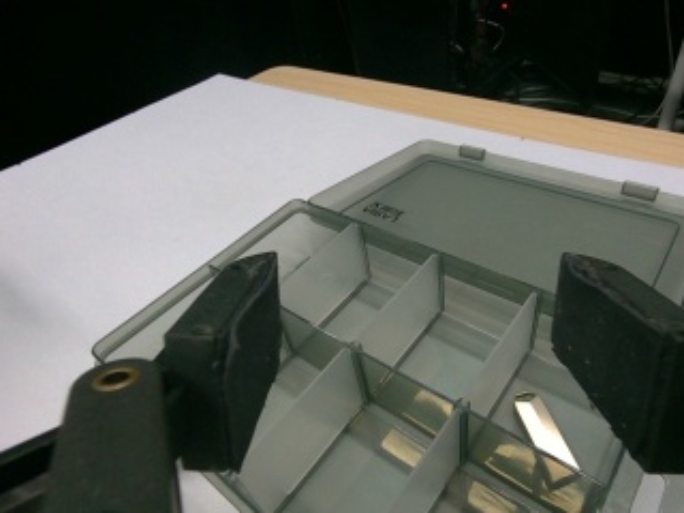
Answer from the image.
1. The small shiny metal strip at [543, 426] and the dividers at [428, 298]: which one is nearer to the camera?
The small shiny metal strip is the nearer one.
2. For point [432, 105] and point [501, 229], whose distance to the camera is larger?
I think point [432, 105].
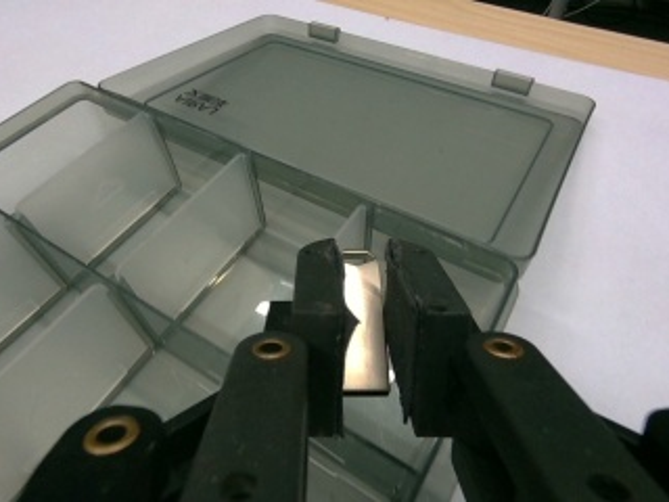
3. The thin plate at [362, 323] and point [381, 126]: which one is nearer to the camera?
The thin plate at [362, 323] is the nearer one.
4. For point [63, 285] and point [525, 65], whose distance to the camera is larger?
I think point [525, 65].
